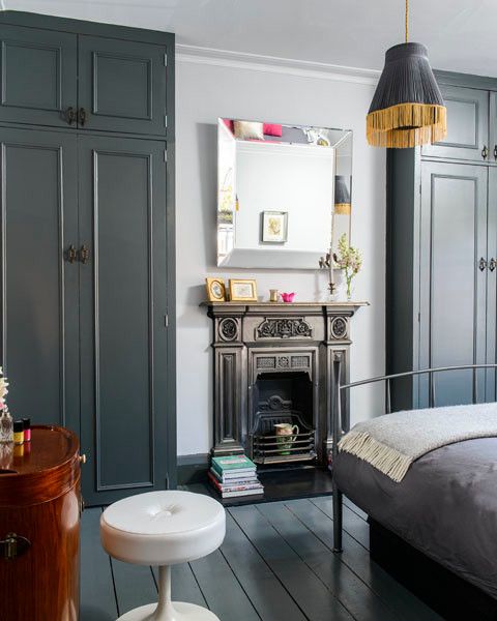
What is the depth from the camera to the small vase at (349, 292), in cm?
415.4
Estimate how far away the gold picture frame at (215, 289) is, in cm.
378.5
